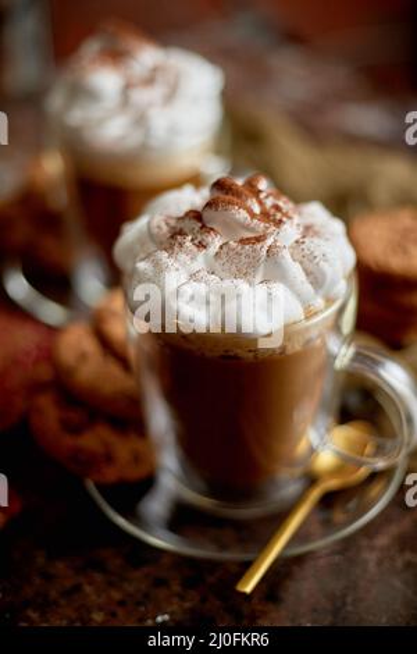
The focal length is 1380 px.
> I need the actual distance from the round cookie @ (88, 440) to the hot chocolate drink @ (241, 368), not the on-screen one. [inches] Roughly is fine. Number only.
3
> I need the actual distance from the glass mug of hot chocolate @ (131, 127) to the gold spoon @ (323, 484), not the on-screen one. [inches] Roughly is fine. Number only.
8
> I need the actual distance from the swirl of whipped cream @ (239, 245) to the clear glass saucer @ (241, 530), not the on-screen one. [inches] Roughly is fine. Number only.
5
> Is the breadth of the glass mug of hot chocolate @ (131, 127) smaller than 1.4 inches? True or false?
False.
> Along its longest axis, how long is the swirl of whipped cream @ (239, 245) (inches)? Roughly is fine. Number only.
3
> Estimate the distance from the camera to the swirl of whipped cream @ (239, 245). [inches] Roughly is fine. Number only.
19
